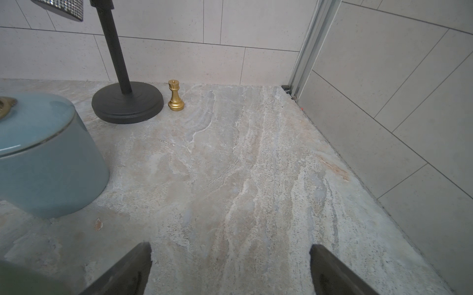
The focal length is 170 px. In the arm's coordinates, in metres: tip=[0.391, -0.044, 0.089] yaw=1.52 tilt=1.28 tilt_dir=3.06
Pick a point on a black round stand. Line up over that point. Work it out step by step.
Black round stand: pixel (127, 102)
Where the gripper would land: (222, 282)
Gap right in the picture ≈ -0.177 m
Gap up in the picture ≈ 0.231 m
Picture right, in the arm's axes = (cos(yaw), sin(yaw)) = (cos(1.52), sin(1.52)) = (0.051, 0.999)
Picture up, in the arm's axes = (-sin(yaw), cos(yaw)) = (-0.999, 0.051)
Move = gap right * picture right + gap up * picture up = -0.177 * (0.051, 0.999) + 0.231 * (-0.999, 0.051) = (-0.240, -0.165) m
Target = tip + move = (0.391, -0.044) + (-0.240, -0.165) = (0.151, -0.209) m
Distance to move = sqrt((-0.240)^2 + (-0.165)^2) = 0.291 m
Already lined up (within 0.02 m)? 0.291 >= 0.02, so no
